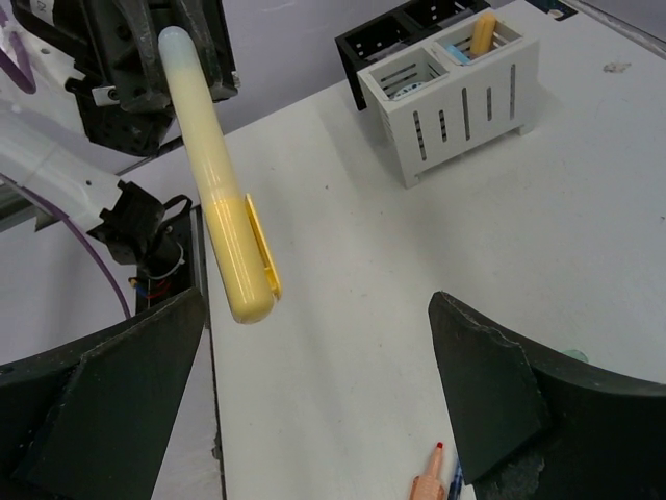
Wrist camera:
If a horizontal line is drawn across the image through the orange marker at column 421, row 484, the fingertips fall above it.
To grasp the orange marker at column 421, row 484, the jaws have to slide right.
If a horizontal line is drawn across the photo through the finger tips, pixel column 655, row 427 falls below it.
